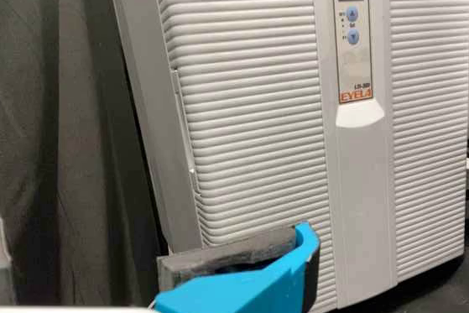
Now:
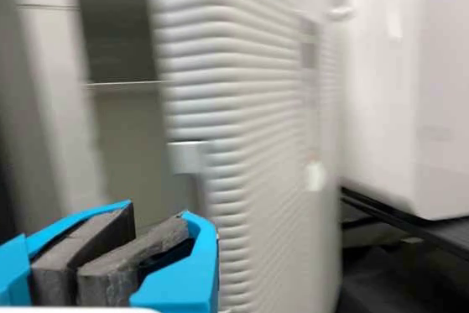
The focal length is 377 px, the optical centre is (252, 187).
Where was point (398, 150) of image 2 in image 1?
out of view
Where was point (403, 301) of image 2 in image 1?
out of view
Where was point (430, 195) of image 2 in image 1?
out of view
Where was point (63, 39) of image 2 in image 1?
out of view
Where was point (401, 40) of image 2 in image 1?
out of view
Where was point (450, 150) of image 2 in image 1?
out of view
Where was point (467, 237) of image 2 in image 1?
out of view
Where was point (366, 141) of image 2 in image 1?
out of view
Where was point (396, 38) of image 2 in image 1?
out of view
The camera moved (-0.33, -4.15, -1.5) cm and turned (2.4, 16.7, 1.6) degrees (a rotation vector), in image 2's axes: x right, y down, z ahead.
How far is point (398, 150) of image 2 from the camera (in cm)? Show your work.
Match in image 1: out of view, so can't triangulate
Depth by eye ≈ 41.5 cm
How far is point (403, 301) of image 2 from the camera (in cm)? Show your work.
Match in image 1: out of view, so can't triangulate
Depth by eye ≈ 50.8 cm
